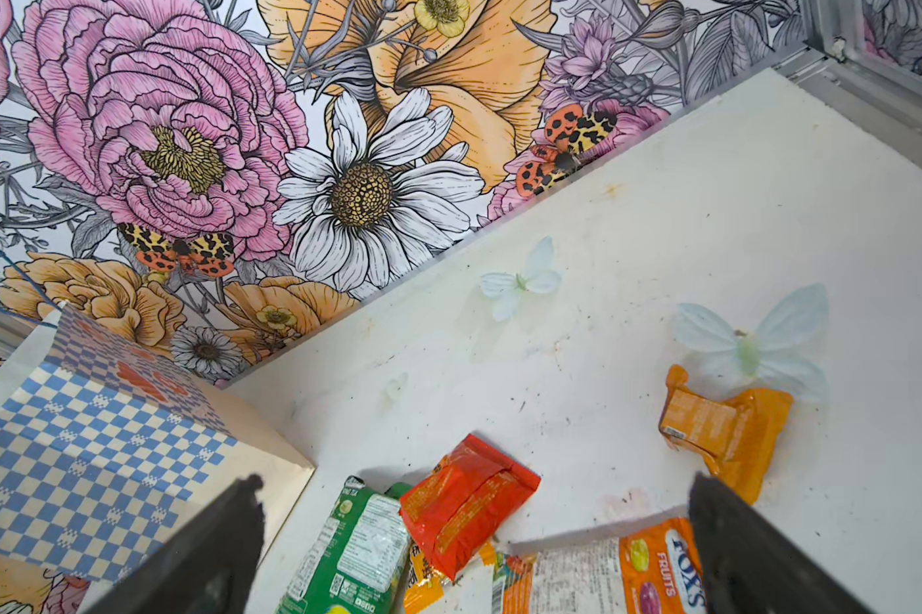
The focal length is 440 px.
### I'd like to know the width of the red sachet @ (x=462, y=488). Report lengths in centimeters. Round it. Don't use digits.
seven centimetres

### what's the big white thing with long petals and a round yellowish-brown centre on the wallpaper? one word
daisy

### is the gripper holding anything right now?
no, there's nothing held between its fingers.

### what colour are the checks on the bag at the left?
blue and white

